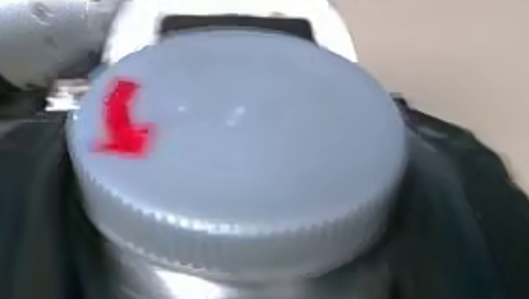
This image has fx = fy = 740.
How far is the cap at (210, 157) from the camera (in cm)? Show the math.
Real span ~ 4.7 cm
Edges: (72, 157), (408, 157)
Span in the image = 408 - 72 = 336 px
Distance from the camera = focal length * real span / span in the image = 740 * 4.7 / 336 = 10.4 cm
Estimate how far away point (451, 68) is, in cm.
47.2
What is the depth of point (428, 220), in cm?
10.1
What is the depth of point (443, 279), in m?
0.095
